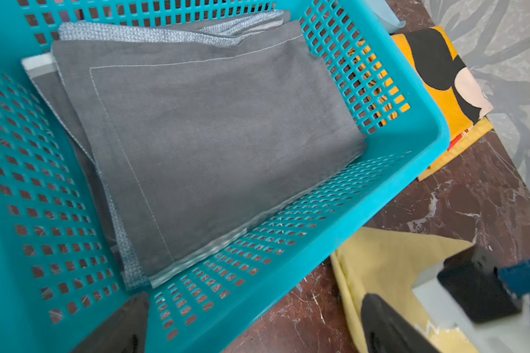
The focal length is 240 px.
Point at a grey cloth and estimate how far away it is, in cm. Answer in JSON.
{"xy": [219, 130], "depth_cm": 24.0}
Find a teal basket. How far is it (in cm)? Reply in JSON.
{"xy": [37, 286], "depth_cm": 11.5}
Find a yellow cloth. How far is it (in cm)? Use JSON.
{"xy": [379, 262], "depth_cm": 28.6}
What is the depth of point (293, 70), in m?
0.294
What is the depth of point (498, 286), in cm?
14.5
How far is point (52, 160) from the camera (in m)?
0.178
